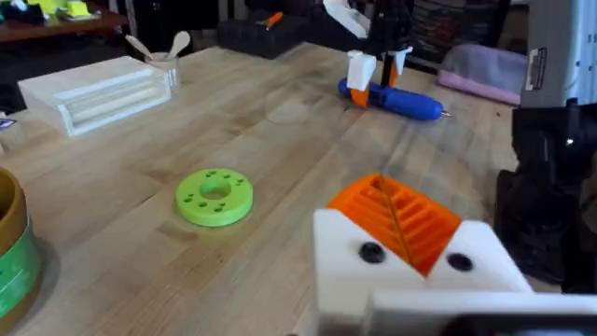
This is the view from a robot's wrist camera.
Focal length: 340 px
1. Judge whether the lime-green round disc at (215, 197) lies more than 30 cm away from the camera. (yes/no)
yes
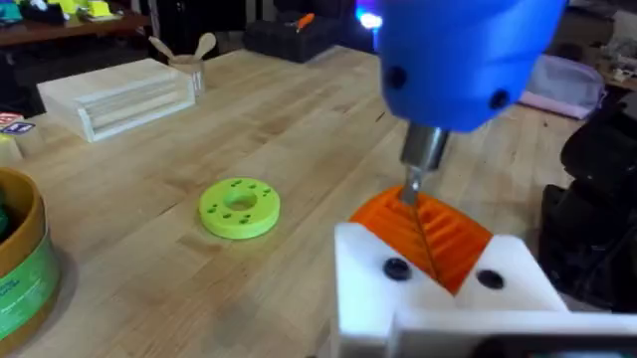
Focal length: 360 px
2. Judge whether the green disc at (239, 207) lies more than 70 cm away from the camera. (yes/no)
no
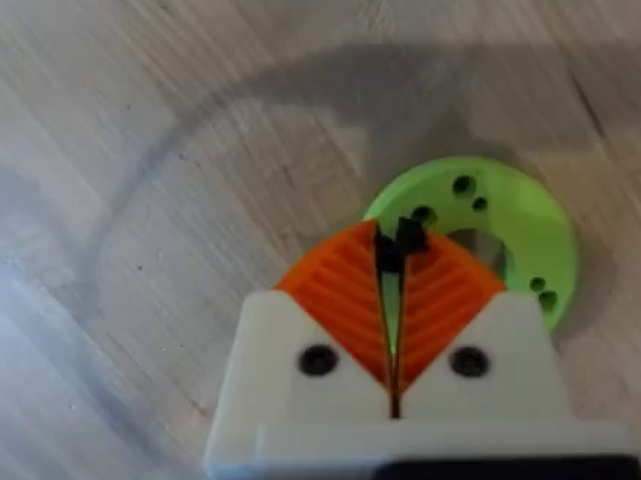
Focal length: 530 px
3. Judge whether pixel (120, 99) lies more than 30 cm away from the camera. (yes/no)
no
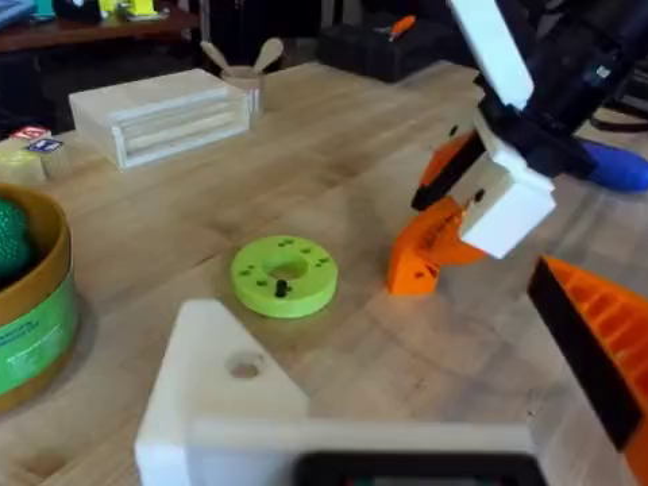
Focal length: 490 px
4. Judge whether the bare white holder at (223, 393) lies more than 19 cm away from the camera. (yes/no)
no
